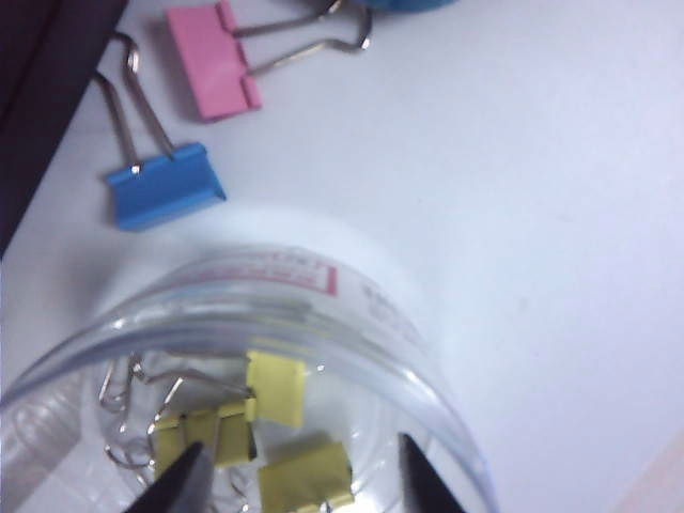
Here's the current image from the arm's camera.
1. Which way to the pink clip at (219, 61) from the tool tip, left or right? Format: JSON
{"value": "left"}
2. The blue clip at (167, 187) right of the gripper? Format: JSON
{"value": false}
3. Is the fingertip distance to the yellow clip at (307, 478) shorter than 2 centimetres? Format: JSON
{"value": false}
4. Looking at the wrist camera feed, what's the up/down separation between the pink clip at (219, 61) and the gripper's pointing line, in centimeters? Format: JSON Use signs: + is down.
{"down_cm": -6.4}
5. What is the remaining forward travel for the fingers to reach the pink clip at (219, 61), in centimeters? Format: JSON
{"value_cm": 5.7}
